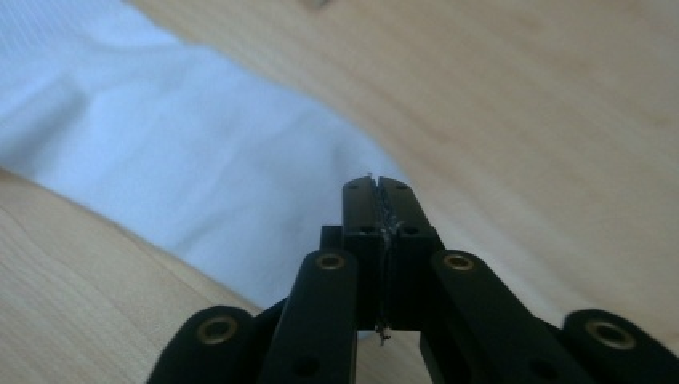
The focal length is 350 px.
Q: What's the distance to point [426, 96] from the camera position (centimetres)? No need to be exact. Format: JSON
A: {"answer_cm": 17}
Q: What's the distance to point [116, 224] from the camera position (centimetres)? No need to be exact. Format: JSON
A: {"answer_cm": 13}
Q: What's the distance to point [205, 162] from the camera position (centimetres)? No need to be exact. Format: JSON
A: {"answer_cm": 14}
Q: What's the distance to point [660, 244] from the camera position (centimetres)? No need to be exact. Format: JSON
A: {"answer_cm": 17}
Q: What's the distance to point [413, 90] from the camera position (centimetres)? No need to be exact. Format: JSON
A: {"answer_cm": 17}
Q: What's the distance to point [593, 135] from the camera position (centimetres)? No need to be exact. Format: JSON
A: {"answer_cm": 18}
